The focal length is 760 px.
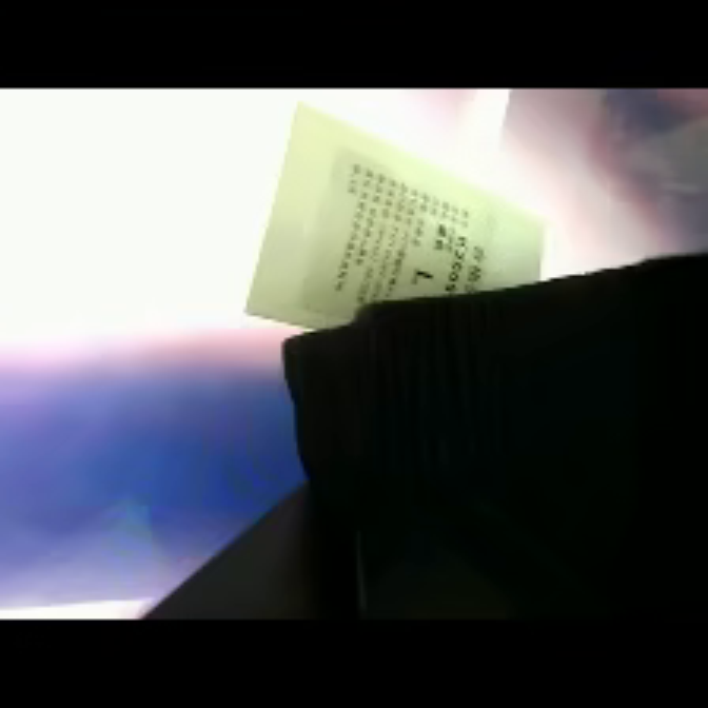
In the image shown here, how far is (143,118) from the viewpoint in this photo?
0.509ft

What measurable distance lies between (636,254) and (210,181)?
0.169 meters

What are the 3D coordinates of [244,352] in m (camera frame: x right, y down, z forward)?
(-0.020, -0.003, 0.178)

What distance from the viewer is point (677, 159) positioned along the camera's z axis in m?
0.272

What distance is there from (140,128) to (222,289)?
38 mm

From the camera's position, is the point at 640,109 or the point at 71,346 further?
the point at 640,109

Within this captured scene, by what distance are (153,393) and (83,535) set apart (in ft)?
0.110

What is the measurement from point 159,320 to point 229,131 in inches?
1.75

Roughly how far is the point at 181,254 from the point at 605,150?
15.5 centimetres

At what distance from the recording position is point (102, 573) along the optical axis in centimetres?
16.5

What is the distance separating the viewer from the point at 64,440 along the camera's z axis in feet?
0.513

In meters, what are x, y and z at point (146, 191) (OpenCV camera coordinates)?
(-0.038, -0.037, 0.158)

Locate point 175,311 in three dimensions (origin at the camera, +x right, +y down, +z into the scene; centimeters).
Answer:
(-3.4, -1.2, 16.6)

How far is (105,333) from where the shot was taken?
0.518ft

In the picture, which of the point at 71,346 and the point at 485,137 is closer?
the point at 71,346

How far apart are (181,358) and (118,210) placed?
35 millimetres

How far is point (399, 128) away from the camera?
7.69 inches

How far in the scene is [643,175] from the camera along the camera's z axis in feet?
0.859

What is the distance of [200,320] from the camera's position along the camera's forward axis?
0.557 feet

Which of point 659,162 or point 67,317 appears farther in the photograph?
point 659,162

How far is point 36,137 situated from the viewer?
14.4cm
